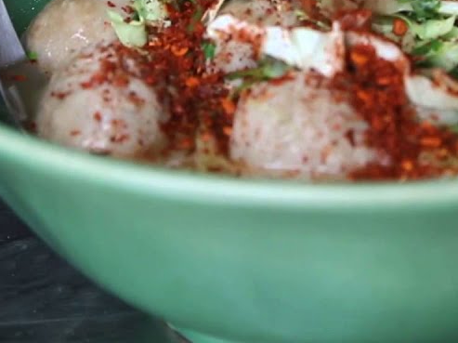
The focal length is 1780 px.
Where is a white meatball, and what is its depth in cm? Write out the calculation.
Pixel: (299, 130)
Opposite edges: (234, 119), (384, 157)
Size in the image = sqrt((384 - 234)^2 + (157 - 119)^2) = 155 px
True size: about 3.1 cm
Distance from the camera = focal length * true size / size in the image = 1780 * 3.1 / 155 = 35.6 cm
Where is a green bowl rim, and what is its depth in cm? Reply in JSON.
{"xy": [307, 193], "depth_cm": 29.7}
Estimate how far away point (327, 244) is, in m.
0.310
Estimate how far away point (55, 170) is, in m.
0.307
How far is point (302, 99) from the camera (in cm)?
35.9
